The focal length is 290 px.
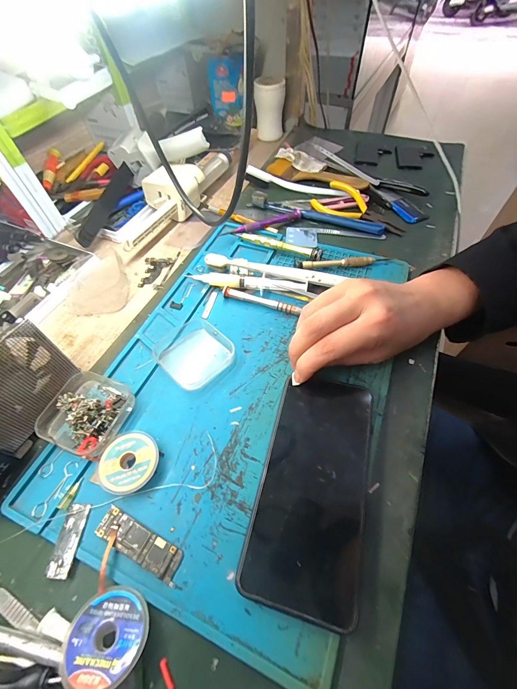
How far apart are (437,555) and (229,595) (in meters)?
0.355

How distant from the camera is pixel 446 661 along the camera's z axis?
0.309 metres

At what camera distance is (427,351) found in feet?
0.925

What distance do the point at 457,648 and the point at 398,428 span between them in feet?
0.920

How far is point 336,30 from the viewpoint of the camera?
89.5 cm

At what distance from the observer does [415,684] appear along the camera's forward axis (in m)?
0.311

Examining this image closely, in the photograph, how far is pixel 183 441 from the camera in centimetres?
24.3

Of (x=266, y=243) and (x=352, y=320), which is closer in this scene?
(x=352, y=320)

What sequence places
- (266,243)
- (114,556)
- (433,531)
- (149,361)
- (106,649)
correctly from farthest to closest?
(433,531) > (266,243) > (149,361) > (114,556) > (106,649)

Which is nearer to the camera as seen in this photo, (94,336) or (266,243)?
(94,336)

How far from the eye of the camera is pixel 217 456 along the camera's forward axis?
23.5 centimetres

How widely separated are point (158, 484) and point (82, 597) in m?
0.077

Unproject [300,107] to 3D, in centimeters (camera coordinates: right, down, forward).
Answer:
(7.6, -43.3, 53.6)

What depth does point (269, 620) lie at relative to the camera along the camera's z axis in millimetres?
180

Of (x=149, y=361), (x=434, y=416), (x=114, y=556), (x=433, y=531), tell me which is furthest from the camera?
(x=434, y=416)

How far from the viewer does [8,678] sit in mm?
163

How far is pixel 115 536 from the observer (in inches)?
8.00

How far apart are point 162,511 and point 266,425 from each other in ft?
0.327

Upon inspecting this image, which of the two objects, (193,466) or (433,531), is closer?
(193,466)

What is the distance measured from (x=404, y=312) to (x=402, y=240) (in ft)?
0.639

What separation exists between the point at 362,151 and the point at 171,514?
1.910ft

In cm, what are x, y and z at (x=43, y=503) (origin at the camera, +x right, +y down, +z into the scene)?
(-16.1, 11.9, 22.0)

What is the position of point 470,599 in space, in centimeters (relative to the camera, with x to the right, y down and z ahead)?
(24.3, 29.2, 33.6)
